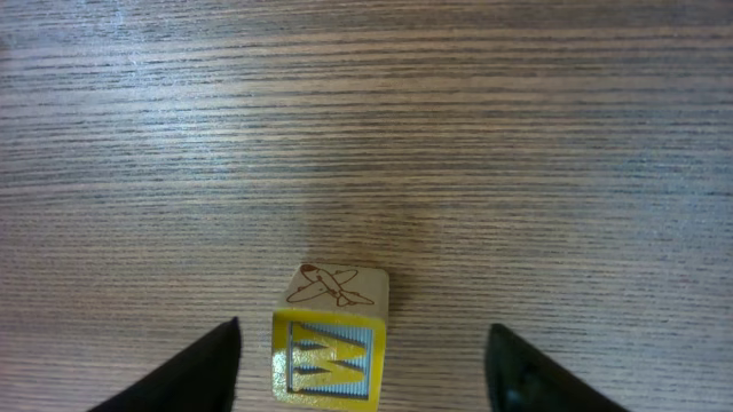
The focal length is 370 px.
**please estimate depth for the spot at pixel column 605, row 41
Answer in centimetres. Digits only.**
10.2

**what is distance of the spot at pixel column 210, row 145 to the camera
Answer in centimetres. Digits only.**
11.8

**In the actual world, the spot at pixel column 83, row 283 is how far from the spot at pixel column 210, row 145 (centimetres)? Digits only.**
7.3

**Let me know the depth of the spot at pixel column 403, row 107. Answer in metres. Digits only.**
0.111

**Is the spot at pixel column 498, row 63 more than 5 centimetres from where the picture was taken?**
yes

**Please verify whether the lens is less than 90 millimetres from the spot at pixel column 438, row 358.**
no

